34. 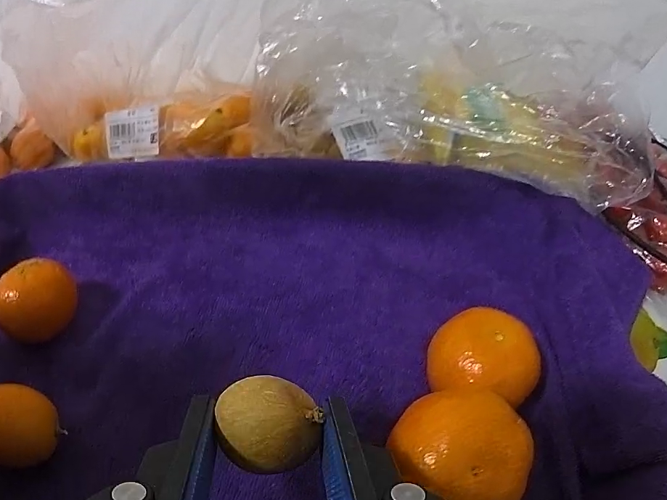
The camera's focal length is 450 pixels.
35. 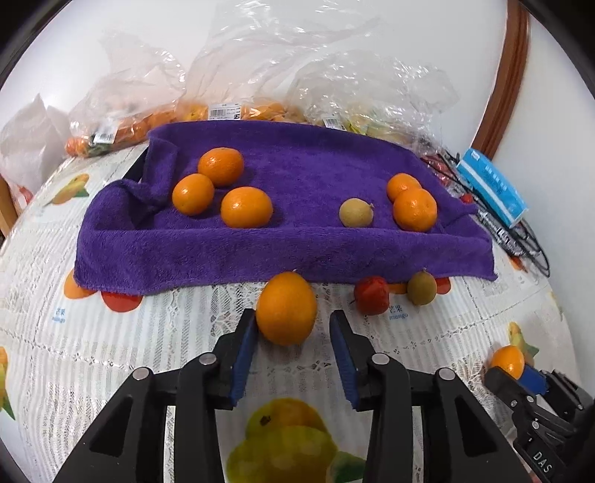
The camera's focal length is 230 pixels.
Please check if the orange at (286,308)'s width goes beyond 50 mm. no
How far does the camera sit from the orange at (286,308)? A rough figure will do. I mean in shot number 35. 104 mm
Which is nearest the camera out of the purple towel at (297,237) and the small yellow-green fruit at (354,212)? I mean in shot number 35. the purple towel
